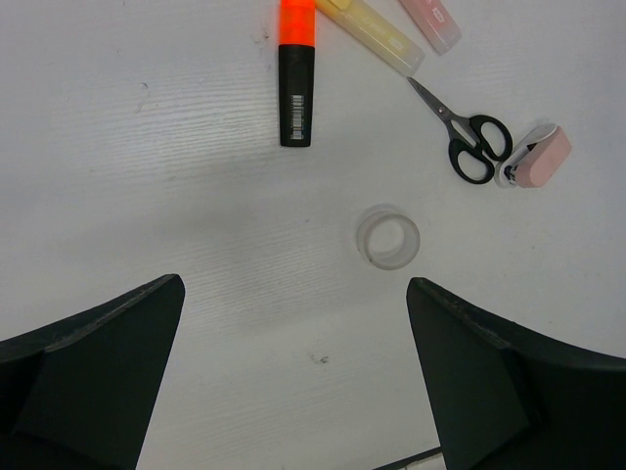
Taking min over x of the image's centre point and the scissors, which would be picked, the centre or the object?
Answer:
The centre
Which side should I shove the scissors from, right or left, so it slides out of the frame across the closer side edge?
Answer:
Left
After a horizontal flip of the picture, would the orange cap at (x=294, y=26) sit further to the left or right than the pink eraser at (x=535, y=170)?
Answer:
Right
Would the pink eraser appear on the left or right if this photo were shown mirrored?
Answer:
Left
